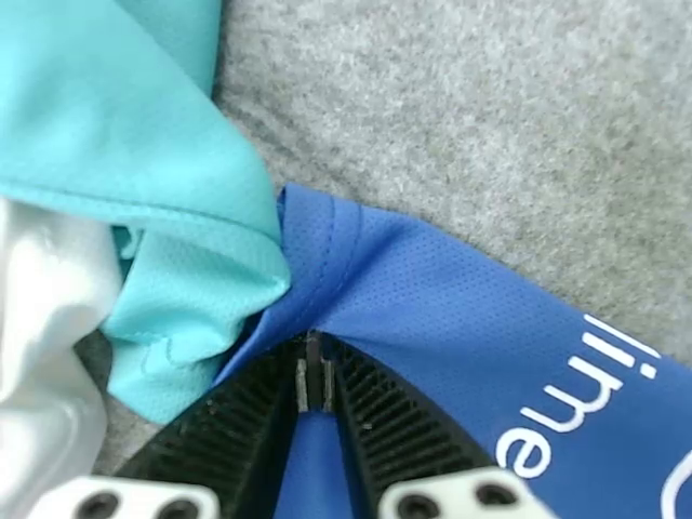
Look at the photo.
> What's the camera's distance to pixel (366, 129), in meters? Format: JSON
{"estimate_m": 0.118}
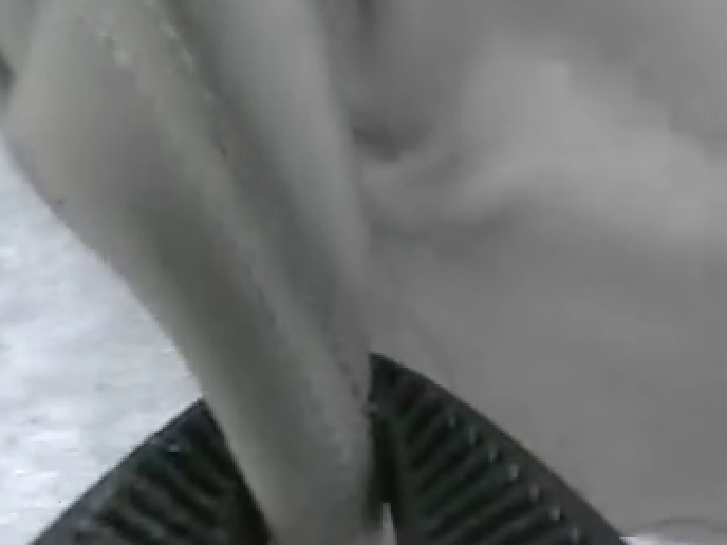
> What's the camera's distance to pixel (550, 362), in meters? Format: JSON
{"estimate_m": 0.152}
